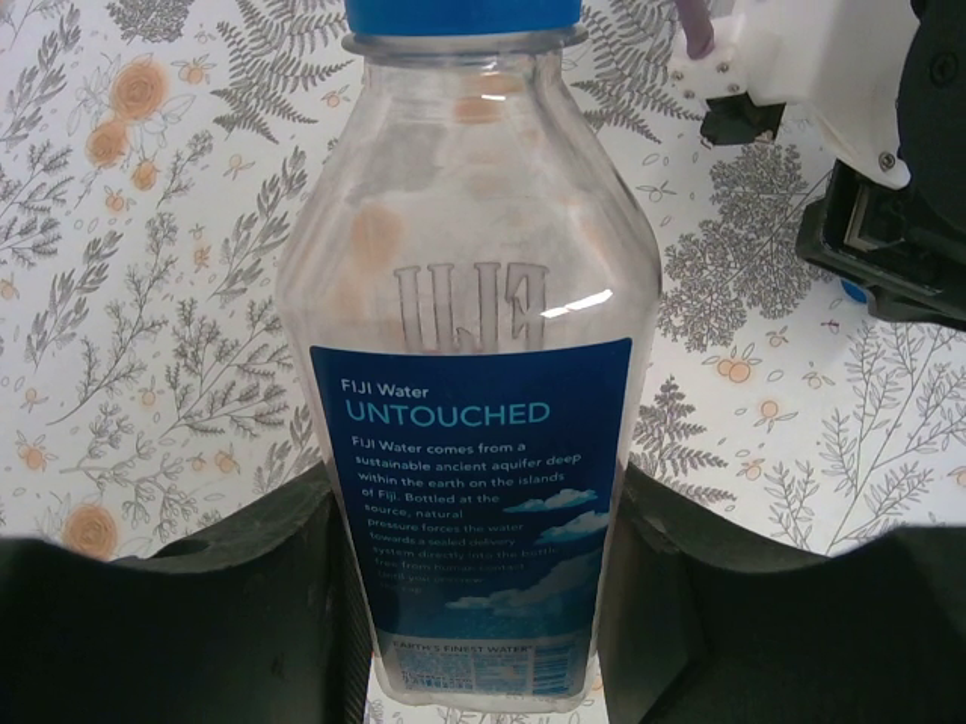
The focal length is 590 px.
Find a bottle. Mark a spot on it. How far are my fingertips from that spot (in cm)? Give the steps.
Where the fingertips would meet: pixel (482, 437), depth ≈ 14.9 cm
Bottle: pixel (471, 264), depth ≈ 7.3 cm
Ahead = object depth − fingertip depth = 7.3 − 14.9 = -7.6 cm
Right of the fingertips ≈ -0.2 cm
Down from the fingertips ≈ -3.1 cm
Total distance = √(ahead² + right² + down²) = √((-7.6)² + (-0.2)² + (-3.1)²) = 8.2 cm
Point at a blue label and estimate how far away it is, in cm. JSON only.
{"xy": [477, 459], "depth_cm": 8.0}
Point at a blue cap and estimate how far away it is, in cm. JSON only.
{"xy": [420, 23], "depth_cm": 6.7}
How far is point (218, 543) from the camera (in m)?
0.076
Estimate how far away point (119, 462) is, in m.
0.377
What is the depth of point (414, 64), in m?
0.071
